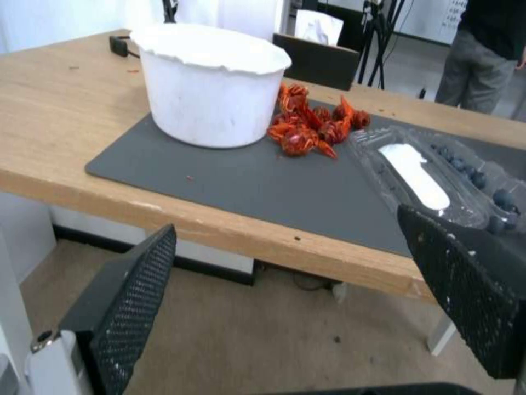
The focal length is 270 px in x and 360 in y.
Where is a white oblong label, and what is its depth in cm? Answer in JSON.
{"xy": [414, 175], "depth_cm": 34.9}
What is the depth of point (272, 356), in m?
1.02
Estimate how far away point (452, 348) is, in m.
1.18
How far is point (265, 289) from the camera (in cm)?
123.3
